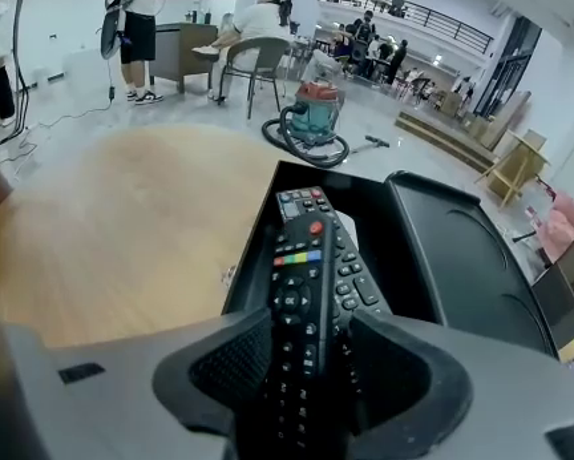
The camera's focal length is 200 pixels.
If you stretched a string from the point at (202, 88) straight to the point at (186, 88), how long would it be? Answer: approximately 0.19 m
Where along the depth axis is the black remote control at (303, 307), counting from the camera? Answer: approximately 0.10 m
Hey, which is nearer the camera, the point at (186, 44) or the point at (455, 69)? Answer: the point at (186, 44)
